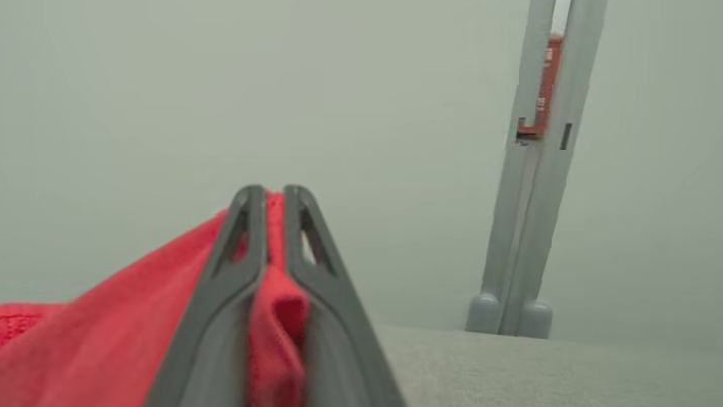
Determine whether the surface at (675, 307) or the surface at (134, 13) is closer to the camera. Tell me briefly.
It looks like the surface at (134, 13) is nearer.
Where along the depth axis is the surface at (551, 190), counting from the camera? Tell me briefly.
28.2 inches or so.
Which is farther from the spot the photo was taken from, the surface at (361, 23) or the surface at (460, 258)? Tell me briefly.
The surface at (460, 258) is deeper.
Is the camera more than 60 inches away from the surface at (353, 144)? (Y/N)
N
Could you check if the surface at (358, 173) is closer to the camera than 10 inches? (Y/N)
N
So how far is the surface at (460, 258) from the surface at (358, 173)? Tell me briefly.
Straight line: 7.6 inches.
